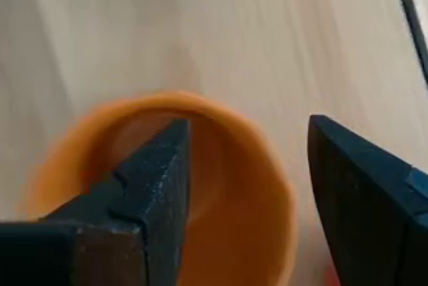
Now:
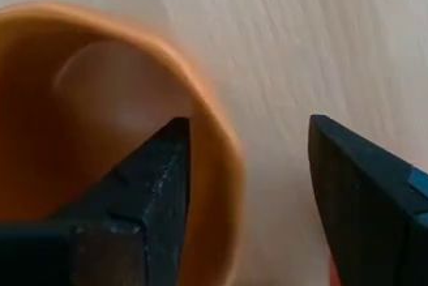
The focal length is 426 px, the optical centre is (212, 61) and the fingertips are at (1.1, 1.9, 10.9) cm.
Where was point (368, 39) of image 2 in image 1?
[353, 119]
